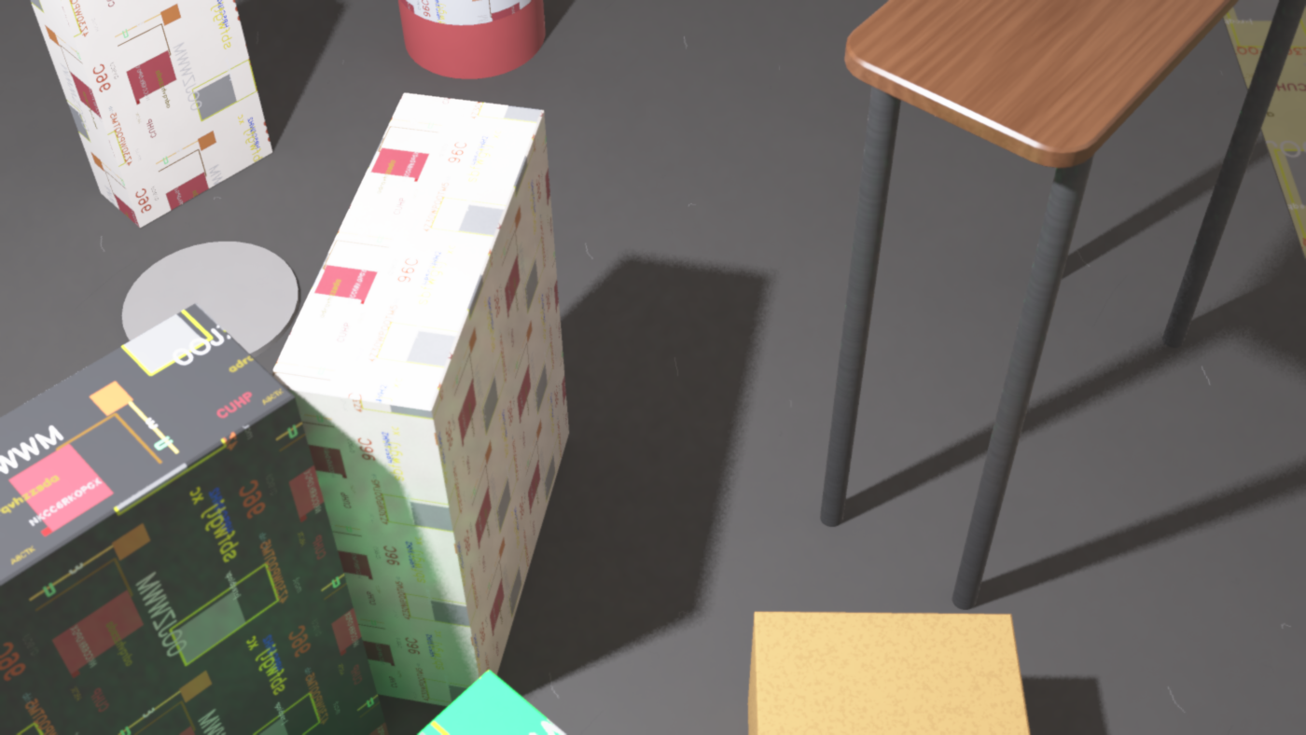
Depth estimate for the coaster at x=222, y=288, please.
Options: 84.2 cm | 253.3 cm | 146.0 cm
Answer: 84.2 cm
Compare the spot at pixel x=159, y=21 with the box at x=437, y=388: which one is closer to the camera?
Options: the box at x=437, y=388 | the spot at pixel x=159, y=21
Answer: the box at x=437, y=388
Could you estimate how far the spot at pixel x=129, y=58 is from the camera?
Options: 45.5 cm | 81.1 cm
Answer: 81.1 cm
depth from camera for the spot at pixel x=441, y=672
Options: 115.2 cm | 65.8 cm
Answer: 65.8 cm
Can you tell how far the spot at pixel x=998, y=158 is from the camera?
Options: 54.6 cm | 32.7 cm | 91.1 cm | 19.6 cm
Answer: 91.1 cm
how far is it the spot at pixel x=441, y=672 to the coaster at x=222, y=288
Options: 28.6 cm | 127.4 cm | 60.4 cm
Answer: 28.6 cm
